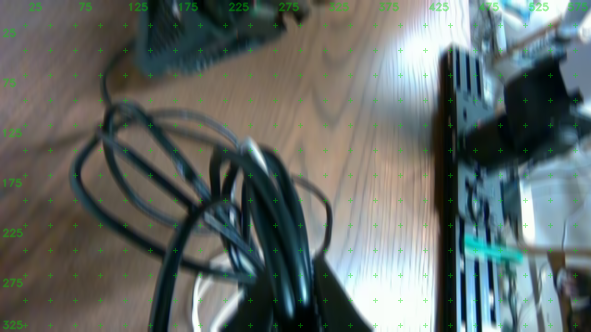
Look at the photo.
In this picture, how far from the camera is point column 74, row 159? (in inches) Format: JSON {"estimate_in": 10.3}
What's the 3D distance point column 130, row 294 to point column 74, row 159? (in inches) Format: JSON {"estimate_in": 5.1}
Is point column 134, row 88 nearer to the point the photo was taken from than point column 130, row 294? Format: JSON {"estimate": false}
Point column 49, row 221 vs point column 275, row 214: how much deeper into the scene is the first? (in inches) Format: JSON {"estimate_in": 6.9}
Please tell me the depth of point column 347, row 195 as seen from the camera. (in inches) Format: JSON {"estimate_in": 13.9}
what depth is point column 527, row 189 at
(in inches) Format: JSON {"estimate_in": 64.2}
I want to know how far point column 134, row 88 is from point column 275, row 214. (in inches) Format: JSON {"estimate_in": 12.3}
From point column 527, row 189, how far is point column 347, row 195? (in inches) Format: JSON {"estimate_in": 69.3}
